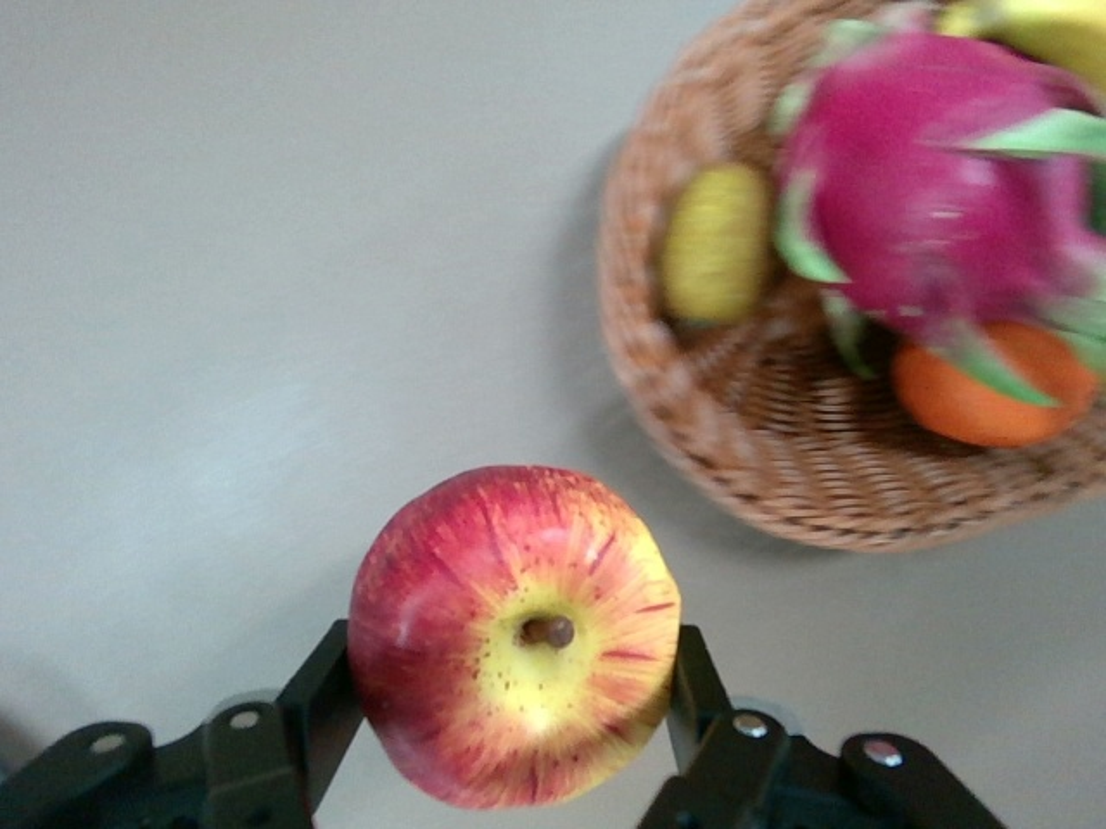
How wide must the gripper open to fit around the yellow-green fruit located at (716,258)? Width-wise, the yellow-green fruit located at (716,258) comes in at 4.2 cm.
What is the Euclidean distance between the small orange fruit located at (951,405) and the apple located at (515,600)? Straight-line distance, the small orange fruit located at (951,405) to the apple located at (515,600): 23.5 cm.
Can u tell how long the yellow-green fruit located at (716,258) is The estimated length of the yellow-green fruit located at (716,258) is 6.4 cm.
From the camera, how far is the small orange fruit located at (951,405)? In camera coordinates, the small orange fruit located at (951,405) has a depth of 28.0 cm.
